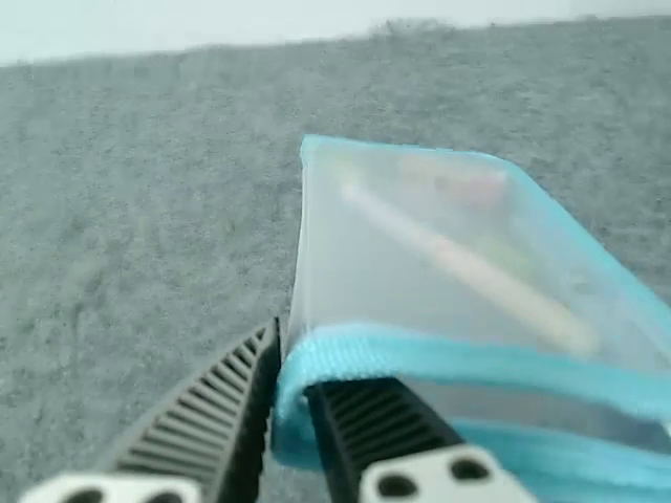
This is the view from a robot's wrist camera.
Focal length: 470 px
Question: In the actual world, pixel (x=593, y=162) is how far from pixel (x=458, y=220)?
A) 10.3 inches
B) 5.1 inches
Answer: B

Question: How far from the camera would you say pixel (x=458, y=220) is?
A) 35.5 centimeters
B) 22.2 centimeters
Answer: B

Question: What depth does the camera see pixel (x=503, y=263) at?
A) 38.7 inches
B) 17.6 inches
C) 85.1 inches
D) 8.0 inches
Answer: D

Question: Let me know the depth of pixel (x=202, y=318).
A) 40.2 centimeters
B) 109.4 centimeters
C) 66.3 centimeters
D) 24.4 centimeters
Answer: D

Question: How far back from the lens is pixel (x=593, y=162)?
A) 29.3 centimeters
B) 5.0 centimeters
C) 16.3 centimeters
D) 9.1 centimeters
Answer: A

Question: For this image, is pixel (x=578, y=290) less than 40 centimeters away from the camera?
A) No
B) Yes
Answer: B

